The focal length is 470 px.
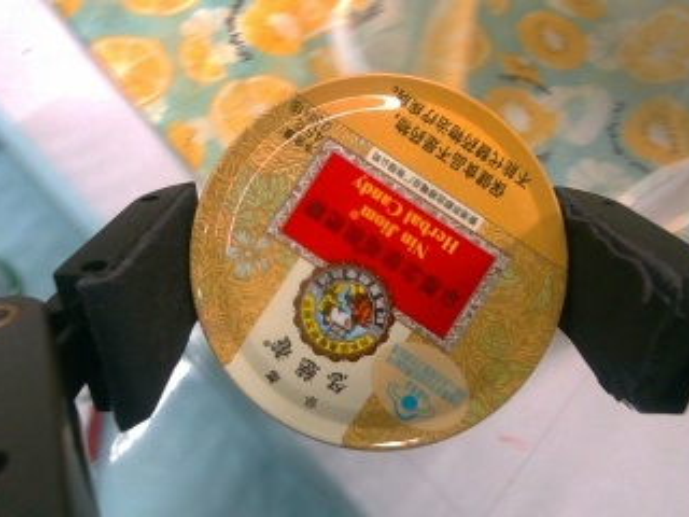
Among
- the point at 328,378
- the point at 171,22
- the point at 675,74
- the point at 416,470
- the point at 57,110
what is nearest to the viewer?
the point at 328,378

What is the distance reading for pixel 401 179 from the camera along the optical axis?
0.260ft

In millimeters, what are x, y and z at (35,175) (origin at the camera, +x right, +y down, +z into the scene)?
(-153, -41, 228)

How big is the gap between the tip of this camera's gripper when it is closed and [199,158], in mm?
161

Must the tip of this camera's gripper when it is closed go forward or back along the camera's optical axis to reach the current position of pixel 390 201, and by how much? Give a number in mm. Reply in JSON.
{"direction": "back", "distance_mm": 29}

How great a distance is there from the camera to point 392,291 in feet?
0.257

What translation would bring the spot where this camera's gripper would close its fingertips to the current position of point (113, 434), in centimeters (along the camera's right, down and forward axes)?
(-10.0, 7.8, 8.5)

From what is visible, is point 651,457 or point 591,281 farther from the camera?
point 651,457

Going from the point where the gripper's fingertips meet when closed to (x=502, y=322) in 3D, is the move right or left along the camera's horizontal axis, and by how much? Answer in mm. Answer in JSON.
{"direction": "right", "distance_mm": 23}

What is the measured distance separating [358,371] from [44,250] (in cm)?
19.8

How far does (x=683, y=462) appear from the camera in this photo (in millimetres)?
225

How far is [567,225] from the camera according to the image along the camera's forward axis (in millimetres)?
84

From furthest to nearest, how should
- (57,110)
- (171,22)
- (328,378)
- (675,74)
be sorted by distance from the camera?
(675,74), (171,22), (57,110), (328,378)

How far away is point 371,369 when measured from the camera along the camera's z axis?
7.8 cm

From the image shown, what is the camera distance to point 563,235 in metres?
0.080

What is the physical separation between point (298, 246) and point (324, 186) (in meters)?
0.011

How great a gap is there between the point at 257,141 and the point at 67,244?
0.180 m

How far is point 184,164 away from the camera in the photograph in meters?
0.242

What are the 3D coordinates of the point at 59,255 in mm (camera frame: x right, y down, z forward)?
(-133, -1, 215)

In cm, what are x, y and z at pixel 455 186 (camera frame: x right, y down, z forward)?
(1.9, -1.2, 7.9)

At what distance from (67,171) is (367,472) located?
0.205 meters

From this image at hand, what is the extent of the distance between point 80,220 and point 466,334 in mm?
209

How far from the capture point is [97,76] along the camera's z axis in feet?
0.834

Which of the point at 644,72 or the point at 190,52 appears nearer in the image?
the point at 190,52

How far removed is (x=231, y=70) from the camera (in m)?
0.263

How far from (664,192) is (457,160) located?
0.257 m

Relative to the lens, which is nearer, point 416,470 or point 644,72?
point 416,470
